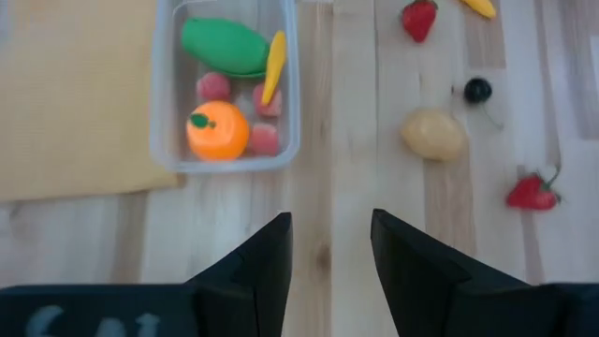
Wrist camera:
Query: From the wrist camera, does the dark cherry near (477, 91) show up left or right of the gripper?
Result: Right.
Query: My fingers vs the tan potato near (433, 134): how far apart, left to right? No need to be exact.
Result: 0.10 m right.
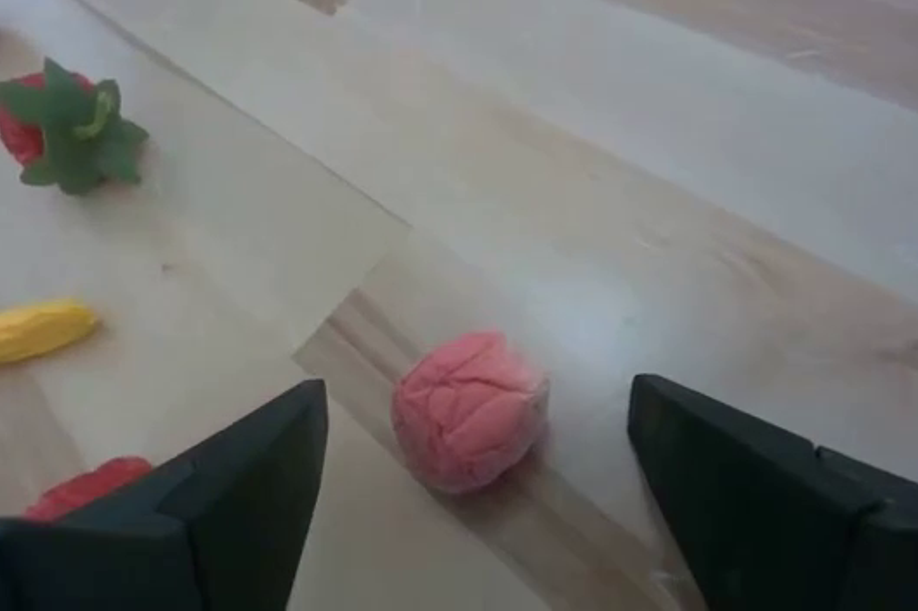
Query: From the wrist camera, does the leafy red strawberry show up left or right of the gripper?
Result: Left.
